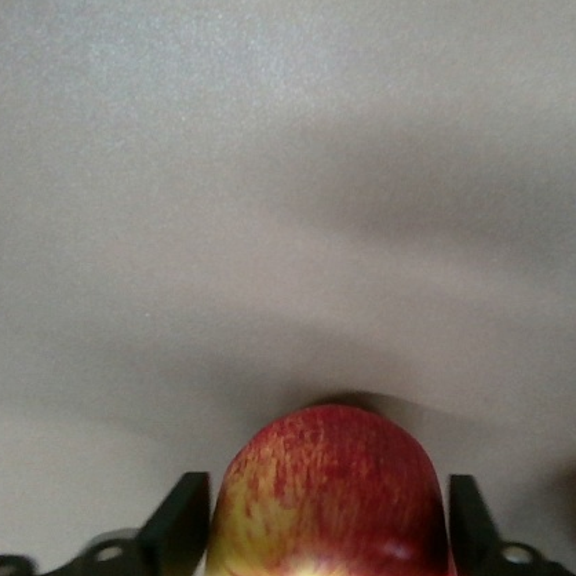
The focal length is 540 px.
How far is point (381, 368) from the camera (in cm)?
17.9
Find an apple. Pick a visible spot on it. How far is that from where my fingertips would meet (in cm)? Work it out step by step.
Where the fingertips would meet: at (327, 513), depth: about 16.4 cm
Apple: at (327, 546), depth: about 12.8 cm
Forward = object depth - fingertip depth = 12.8 - 16.4 = -3.6 cm
Right of the fingertips: about 0.2 cm
Down from the fingertips: about -0.6 cm
Total distance = sqrt(forward^2 + right^2 + down^2) = sqrt((-3.6)^2 + 0.2^2 + (-0.6)^2) = 3.7 cm
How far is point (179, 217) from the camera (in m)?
0.164
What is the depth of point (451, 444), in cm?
18.7
